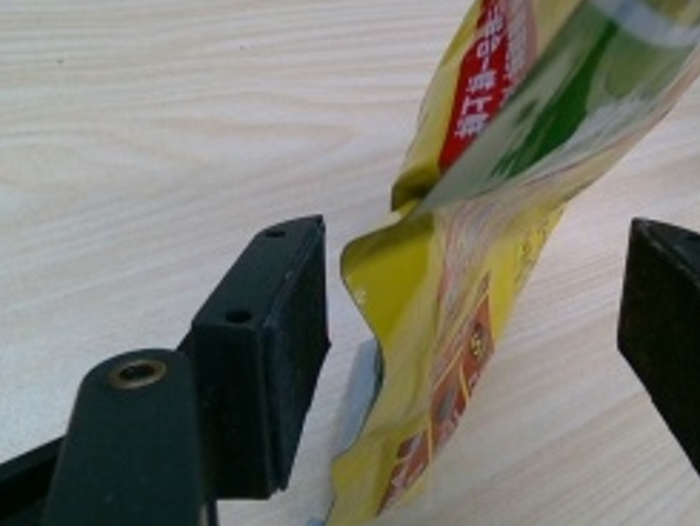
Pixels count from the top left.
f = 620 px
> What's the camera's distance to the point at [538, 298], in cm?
Maybe 20.2 cm.
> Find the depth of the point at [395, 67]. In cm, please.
Maybe 26.5 cm.
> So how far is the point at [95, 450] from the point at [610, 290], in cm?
They're about 18.9 cm apart.
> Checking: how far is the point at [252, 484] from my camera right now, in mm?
Close to 84 mm.
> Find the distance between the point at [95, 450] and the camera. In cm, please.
The point at [95, 450] sits about 6.4 cm away.
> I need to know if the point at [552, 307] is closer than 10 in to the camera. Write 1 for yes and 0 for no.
1
